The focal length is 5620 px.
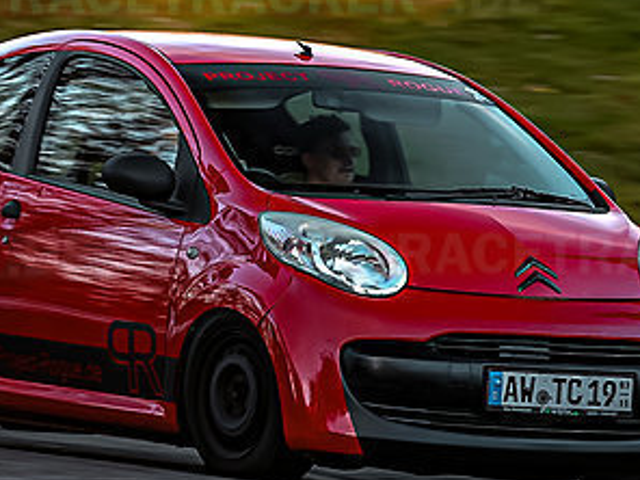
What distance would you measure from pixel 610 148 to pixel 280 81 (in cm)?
1099

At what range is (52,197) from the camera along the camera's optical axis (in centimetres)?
1998

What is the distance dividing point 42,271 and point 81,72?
1001mm

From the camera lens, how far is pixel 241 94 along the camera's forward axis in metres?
19.6

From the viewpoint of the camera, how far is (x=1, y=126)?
21042 mm

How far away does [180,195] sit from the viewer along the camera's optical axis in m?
19.0

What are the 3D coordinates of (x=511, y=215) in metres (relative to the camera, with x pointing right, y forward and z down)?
(0.63, 18.59, -0.08)

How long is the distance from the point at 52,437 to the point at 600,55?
519 inches

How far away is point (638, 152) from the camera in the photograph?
99.9 ft

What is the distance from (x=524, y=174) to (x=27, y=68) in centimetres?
219

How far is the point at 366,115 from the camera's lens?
19.8m

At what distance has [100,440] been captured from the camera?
72.7ft

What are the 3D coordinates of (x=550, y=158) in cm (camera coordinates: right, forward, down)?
(84, 2041, -29)

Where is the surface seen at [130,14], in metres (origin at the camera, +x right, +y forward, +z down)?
(-1.28, 38.01, -1.53)

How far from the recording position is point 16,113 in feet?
68.6

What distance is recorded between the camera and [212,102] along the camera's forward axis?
19.4m

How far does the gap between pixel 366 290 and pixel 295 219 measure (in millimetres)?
555
